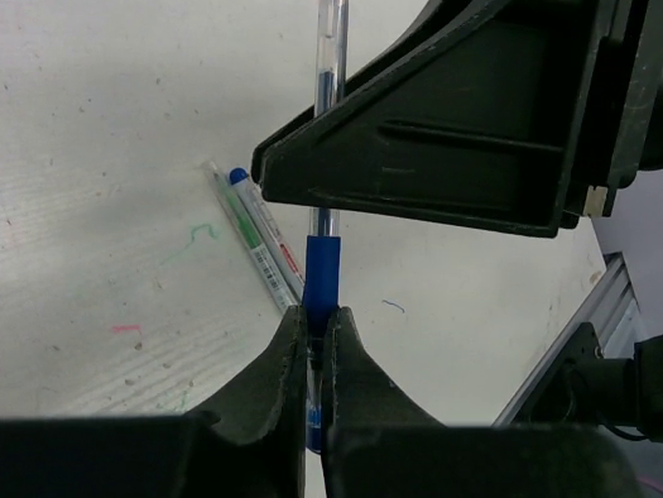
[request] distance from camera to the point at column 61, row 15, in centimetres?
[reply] approx. 22.8 centimetres
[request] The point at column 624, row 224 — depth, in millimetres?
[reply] approx. 672 millimetres
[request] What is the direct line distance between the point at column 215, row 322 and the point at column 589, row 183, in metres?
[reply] approx. 0.187 metres
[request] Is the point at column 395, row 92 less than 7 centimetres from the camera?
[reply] no
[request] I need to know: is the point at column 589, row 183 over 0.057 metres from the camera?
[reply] yes
